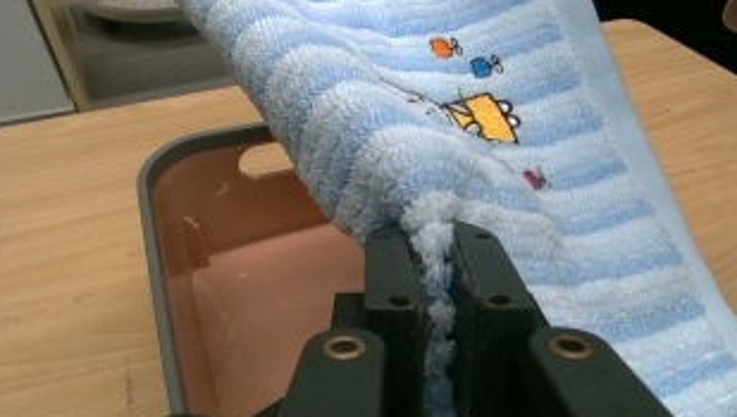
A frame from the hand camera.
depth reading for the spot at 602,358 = 6.6 centimeters
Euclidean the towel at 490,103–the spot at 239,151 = 17.8 centimeters
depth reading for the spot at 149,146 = 42.5 centimeters
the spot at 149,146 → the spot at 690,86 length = 54.1 centimeters
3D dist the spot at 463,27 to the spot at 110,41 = 185.2 centimeters
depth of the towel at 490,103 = 17.5 centimeters
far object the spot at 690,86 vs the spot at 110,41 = the spot at 110,41
